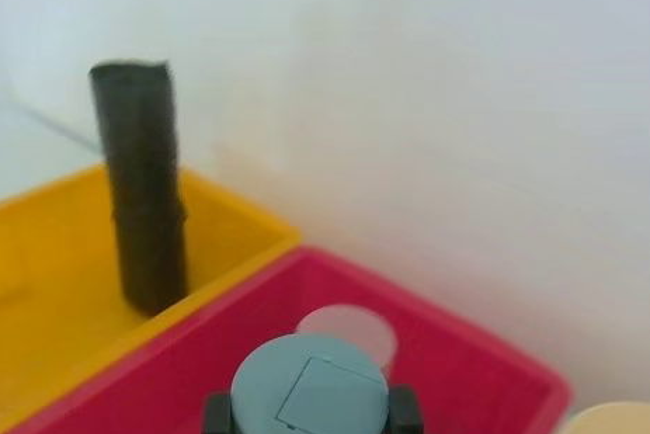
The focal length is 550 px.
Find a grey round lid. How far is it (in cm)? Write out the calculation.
Pixel: (309, 392)
Edges: (233, 415), (385, 415)
Span in pixels = 385 − 233 = 152 px
True span ≈ 4.4 cm
Distance = focal length × true span / span in pixels = 550 × 4.4 / 152 = 15.9 cm
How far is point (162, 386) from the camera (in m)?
0.288
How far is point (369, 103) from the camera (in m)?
0.340
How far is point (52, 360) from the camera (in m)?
0.350
